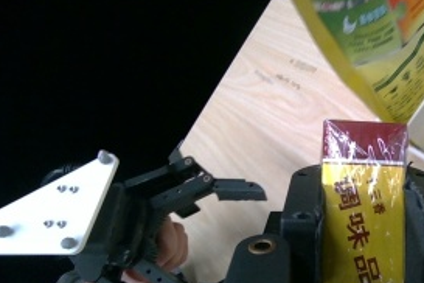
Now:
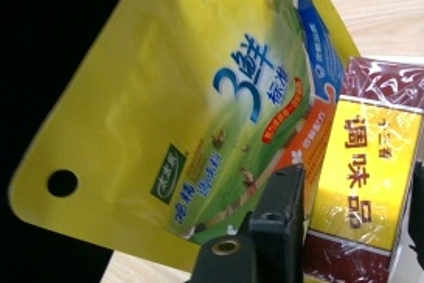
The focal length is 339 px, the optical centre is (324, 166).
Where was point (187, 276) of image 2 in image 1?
[267, 127]
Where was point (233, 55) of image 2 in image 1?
out of view
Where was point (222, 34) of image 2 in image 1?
out of view
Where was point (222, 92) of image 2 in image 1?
out of view
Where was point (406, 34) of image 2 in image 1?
out of view
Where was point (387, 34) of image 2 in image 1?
out of view
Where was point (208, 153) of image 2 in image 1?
out of view
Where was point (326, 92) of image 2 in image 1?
out of view
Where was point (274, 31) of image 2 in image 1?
out of view
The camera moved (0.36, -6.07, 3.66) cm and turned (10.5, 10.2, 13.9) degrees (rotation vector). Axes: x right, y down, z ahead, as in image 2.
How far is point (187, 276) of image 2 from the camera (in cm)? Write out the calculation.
In image 1: (267, 127)
Lens distortion: small
Without the rotation = (267, 127) rotated by (-10.5, -10.2, -13.9) degrees = (202, 212)
Parallax in y = 212 - 276 = -64 px
Pixels from centre = 212 - 166 = 46 px
Depth = (focal length · move down - pixels from centre · move ahead) / parallax = (339 · (-6.07) - 46 · 3.66) / (-64) = (-2057.73 - 168.36) / (-64) = -2226.09 / (-64) = 34.8 cm
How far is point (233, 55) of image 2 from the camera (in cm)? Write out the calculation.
In image 1: out of view, so can't triangulate
Depth by eye ≈ 12.3 cm
